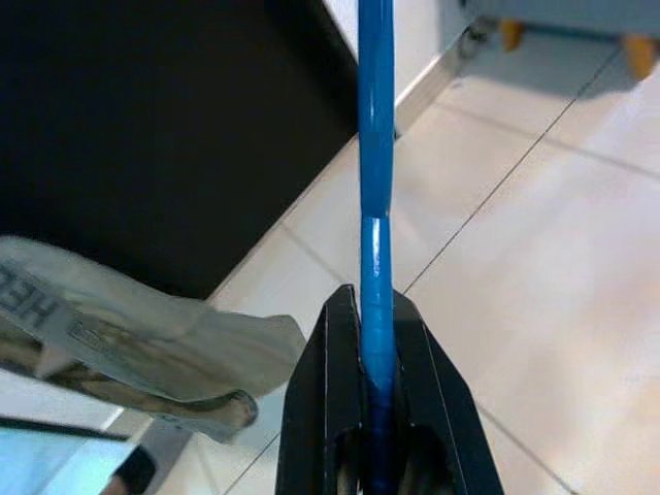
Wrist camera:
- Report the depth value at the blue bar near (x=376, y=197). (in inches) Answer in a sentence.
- Looking through the camera, the blue bar near (x=376, y=197) is about 3.5 in away.
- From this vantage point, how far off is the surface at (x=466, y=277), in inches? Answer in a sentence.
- The range from the camera to the surface at (x=466, y=277) is 33.4 in.
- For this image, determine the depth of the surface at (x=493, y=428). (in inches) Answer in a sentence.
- The distance between the lens and the surface at (x=493, y=428) is 27.9 in.
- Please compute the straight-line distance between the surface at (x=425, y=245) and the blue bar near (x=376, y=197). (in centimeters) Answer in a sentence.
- A string stretched from the surface at (x=425, y=245) to the blue bar near (x=376, y=197) would measure 85.5 cm.
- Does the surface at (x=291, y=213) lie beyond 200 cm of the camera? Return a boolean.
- False
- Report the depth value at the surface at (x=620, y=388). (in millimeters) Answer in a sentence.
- Along the camera's viewing axis, the surface at (x=620, y=388) is 653 mm out.
